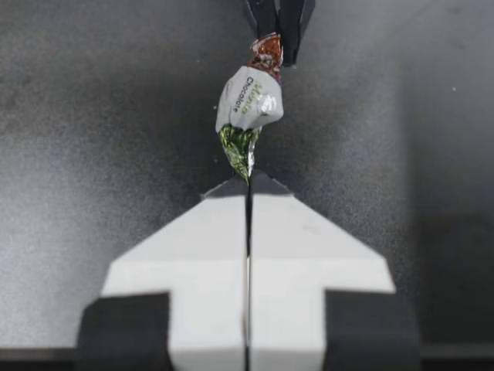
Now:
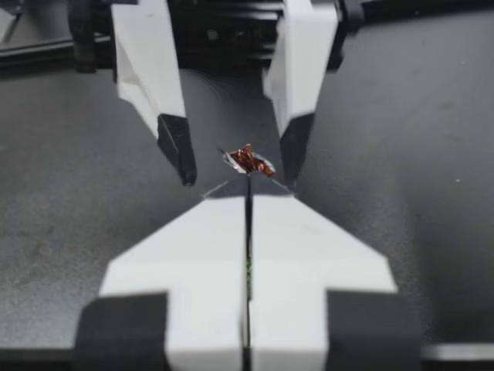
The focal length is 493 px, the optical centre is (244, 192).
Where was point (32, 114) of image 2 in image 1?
out of view
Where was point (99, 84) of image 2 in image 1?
out of view
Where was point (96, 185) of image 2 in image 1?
[80, 37]
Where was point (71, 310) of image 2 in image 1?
[53, 168]
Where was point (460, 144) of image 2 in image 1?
[463, 52]
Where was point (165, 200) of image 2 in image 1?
[156, 65]
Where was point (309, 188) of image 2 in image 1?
[308, 75]
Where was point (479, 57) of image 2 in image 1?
out of view
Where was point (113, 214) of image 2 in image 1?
[99, 72]
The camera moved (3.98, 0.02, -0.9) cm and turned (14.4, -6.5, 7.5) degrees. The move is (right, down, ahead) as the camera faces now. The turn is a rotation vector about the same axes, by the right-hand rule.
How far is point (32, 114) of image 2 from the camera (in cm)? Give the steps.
Match in image 1: out of view, so can't triangulate
Depth by eye: about 56.7 cm
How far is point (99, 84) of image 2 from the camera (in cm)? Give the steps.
Match in image 1: out of view, so can't triangulate
Depth by eye: about 58.5 cm
